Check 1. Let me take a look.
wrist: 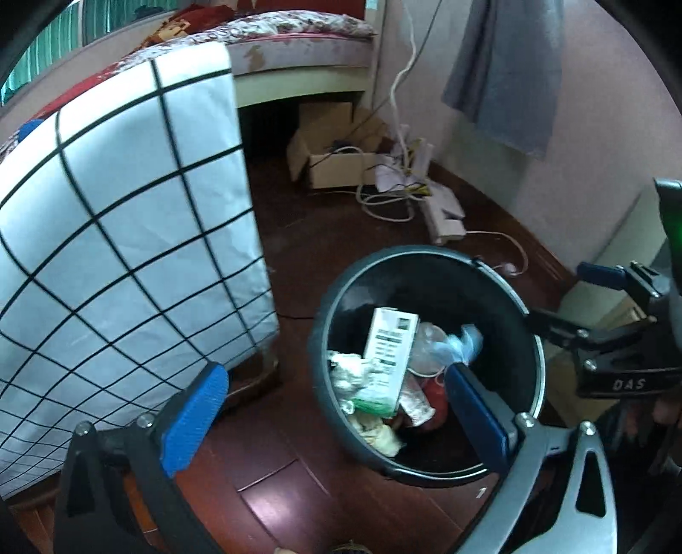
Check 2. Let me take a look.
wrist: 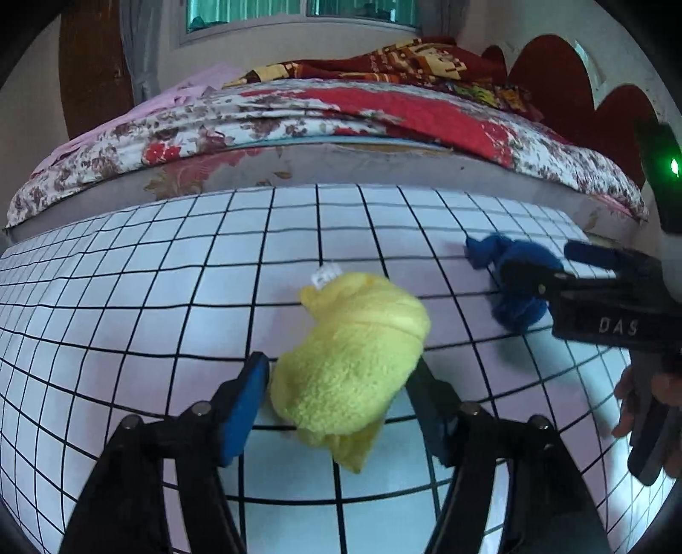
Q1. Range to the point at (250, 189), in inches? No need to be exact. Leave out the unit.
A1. 10

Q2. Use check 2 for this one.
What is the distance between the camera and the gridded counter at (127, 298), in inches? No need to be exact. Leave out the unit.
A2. 6

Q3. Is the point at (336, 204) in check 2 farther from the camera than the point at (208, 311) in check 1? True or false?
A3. True.

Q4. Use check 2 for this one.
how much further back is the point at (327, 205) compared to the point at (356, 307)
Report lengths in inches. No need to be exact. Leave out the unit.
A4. 5

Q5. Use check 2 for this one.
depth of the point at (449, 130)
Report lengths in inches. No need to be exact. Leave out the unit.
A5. 11

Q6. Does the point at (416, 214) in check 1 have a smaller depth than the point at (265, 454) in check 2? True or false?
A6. False.

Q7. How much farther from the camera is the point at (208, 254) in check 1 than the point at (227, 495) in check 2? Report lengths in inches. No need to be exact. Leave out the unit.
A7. 2

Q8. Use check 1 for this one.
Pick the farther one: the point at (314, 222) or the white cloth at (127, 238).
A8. point at (314, 222)

